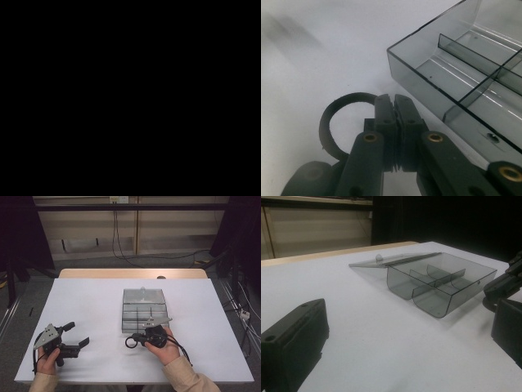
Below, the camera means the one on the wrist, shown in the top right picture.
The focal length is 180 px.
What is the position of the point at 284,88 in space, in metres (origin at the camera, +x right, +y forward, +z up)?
(-0.118, 0.184, 0.010)

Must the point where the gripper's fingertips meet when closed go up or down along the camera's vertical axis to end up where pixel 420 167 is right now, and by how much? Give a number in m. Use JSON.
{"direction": "down", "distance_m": 0.021}

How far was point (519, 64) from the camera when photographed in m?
0.171

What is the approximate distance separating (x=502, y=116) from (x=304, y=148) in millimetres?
162

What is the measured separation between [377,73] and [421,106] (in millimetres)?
58

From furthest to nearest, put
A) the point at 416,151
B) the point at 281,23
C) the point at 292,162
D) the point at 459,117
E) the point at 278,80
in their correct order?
1. the point at 281,23
2. the point at 278,80
3. the point at 292,162
4. the point at 459,117
5. the point at 416,151

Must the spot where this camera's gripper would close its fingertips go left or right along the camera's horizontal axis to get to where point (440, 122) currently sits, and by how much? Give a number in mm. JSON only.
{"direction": "right", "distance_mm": 40}

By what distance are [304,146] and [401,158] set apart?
105 mm

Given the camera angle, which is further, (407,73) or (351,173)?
(407,73)

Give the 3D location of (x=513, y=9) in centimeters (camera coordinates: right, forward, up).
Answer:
(13.7, 21.2, 10.0)

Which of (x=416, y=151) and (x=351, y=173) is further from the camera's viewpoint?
(x=416, y=151)

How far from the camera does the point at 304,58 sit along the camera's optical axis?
208mm

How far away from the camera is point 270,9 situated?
28.9 centimetres

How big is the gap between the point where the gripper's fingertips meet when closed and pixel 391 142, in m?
0.039

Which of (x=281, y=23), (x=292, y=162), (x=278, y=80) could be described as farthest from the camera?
(x=281, y=23)

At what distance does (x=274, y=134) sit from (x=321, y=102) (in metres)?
0.052

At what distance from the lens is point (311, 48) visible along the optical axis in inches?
8.57

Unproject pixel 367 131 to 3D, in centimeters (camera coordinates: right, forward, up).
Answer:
(-1.0, 7.4, -1.4)

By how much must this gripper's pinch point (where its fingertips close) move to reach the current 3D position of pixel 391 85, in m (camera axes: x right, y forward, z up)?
(0.001, 0.060, 0.019)

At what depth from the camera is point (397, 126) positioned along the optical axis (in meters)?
0.082

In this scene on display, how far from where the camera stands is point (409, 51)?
15.4 centimetres

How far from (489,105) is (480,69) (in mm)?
34

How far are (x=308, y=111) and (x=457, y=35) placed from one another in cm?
17.1

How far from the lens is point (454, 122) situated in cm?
12.2

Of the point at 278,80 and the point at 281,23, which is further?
the point at 281,23

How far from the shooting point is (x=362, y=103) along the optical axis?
0.539 ft

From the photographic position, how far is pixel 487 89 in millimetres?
158
